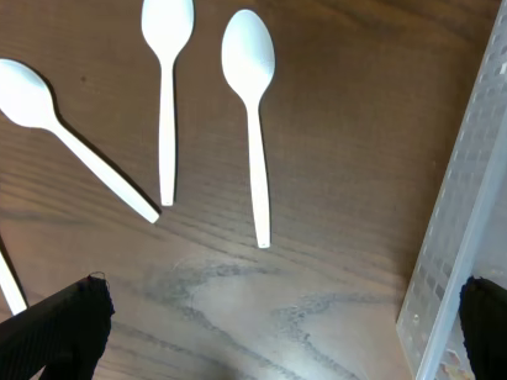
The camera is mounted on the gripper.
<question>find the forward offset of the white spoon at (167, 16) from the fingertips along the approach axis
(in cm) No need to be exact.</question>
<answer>23 centimeters from the fingertips.</answer>
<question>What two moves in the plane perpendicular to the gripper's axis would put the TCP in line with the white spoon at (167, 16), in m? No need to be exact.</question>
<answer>The alignment correction needed for the white spoon at (167, 16) in the gripper's frame is 0.08 meters left and 0.04 meters up.</answer>
